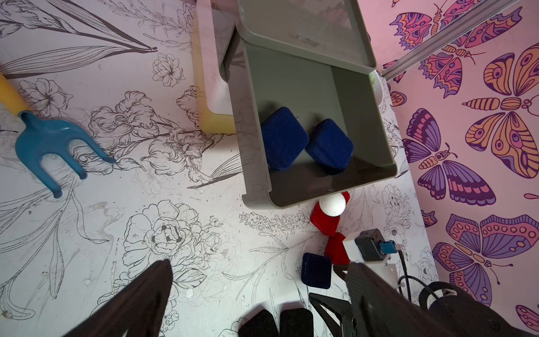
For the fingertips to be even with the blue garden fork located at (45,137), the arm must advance 176 mm.
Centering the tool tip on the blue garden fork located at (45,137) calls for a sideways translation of 283 mm to the left.
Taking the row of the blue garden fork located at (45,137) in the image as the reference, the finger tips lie below it.
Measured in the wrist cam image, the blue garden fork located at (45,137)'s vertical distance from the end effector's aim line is 6 mm up.
